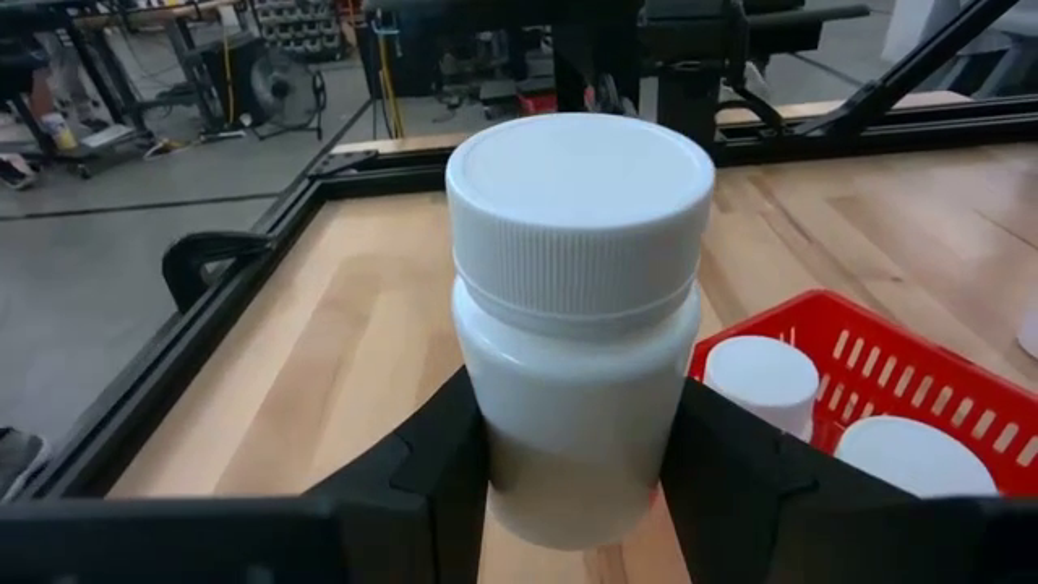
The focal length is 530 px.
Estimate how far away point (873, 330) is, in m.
0.22
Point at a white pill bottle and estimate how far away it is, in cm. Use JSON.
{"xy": [578, 187], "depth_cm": 6.2}
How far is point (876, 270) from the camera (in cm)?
34.1
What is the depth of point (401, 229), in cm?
45.3
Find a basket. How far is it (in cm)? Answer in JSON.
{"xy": [896, 375], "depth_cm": 21.1}
